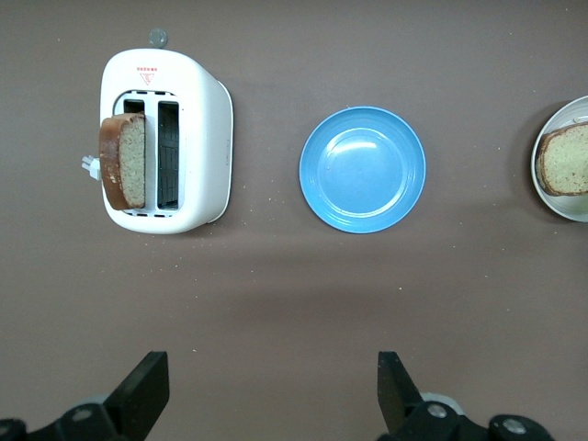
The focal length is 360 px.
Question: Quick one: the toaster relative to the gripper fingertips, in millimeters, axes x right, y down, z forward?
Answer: [-120, -203, 256]

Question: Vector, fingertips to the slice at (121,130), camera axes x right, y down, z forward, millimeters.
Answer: [-170, -159, 199]

